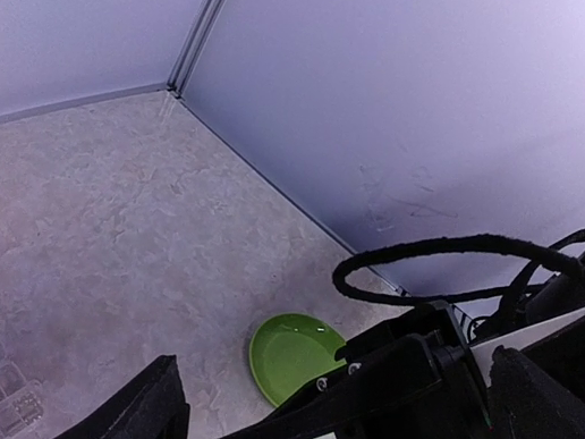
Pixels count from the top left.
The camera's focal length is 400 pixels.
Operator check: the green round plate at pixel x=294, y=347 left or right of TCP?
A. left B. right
A
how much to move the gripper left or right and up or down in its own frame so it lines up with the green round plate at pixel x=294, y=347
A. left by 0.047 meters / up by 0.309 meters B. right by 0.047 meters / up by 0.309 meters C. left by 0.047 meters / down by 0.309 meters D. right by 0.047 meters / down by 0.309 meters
C
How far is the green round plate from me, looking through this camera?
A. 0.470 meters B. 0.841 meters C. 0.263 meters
A
